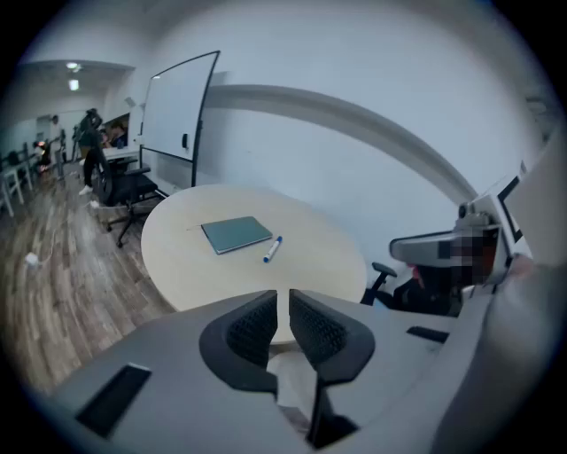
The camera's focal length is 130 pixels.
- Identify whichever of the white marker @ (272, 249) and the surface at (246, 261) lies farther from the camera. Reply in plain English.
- Looks like the white marker @ (272, 249).
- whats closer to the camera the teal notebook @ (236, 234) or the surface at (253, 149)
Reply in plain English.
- Pretty sure it's the teal notebook @ (236, 234).
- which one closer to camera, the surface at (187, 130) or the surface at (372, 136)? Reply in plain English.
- That would be the surface at (372, 136).
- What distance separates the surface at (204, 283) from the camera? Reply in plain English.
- Roughly 31.0 centimetres.
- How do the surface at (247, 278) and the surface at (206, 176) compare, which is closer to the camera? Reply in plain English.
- That's the surface at (247, 278).
